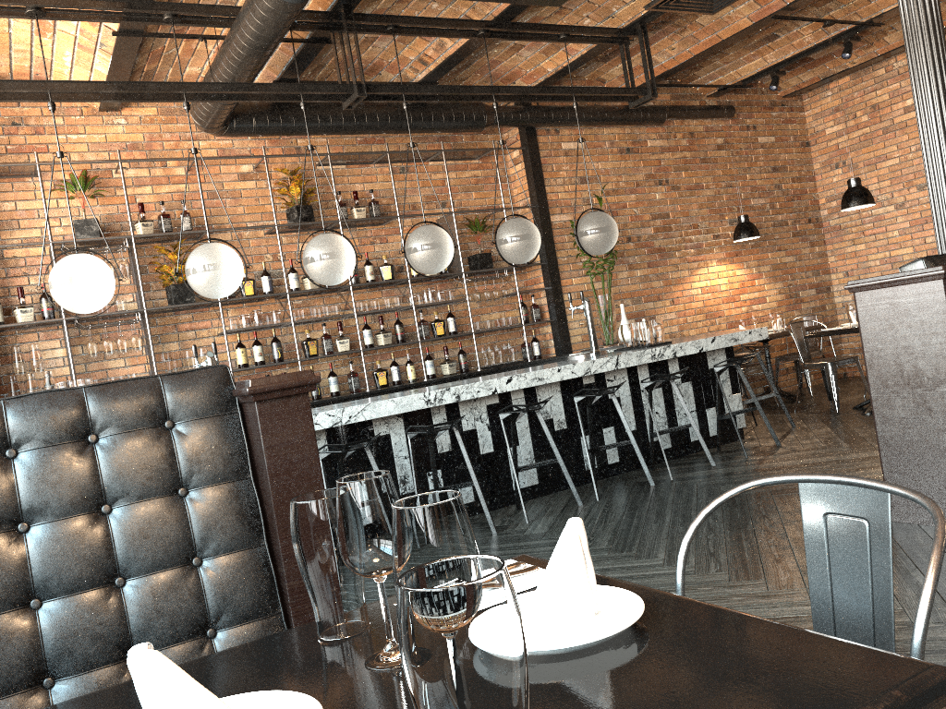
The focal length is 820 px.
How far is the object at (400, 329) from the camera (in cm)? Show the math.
Opposite edges: (397, 311), (400, 343)
Physical size ≈ 29.2 cm
Size in pixels = √((400 − 397)² + (343 − 311)²) = 32 px
Distance = focal length × physical size ÷ size in pixels = 820 × 29.2 ÷ 32 = 748.2 cm
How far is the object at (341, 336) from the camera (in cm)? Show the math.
Opposite edges: (340, 321), (343, 352)
Physical size ≈ 27.5 cm
Size in pixels = √((343 − 340)² + (352 − 321)²) = 31 px
Distance = focal length × physical size ÷ size in pixels = 820 × 27.5 ÷ 31 = 727.4 cm
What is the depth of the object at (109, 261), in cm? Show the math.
Opposite edges: (104, 245), (120, 278)
Physical size ≈ 28.0 cm
Size in pixels = √((120 − 104)² + (278 − 245)²) = 37 px
Distance = focal length × physical size ÷ size in pixels = 820 × 28.0 ÷ 37 = 620.5 cm
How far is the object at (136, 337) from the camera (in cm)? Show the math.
Opposite edges: (137, 317), (137, 349)
Physical size ≈ 24.6 cm
Size in pixels = 349 − 317 = 32 px
Distance = focal length × physical size ÷ size in pixels = 820 × 24.6 ÷ 32 = 630.4 cm
